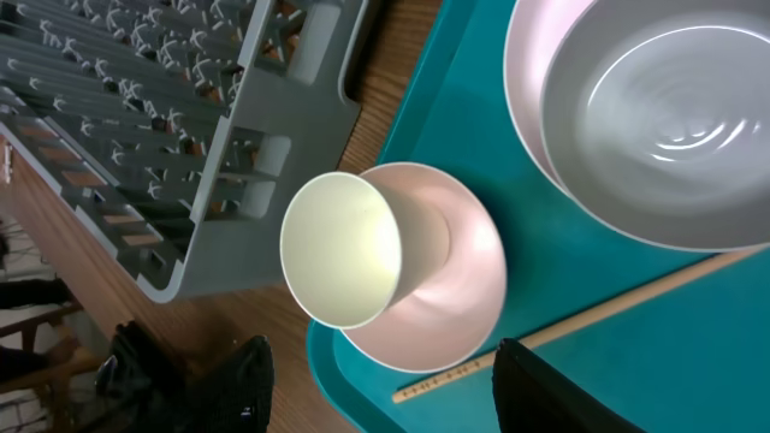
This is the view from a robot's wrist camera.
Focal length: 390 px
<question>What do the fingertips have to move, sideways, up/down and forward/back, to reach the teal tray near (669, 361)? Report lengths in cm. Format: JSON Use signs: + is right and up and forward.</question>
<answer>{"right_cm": 14.8, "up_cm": -8.1, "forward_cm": 8.0}</answer>
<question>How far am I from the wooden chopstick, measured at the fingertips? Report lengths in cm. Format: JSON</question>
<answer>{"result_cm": 17.9}</answer>
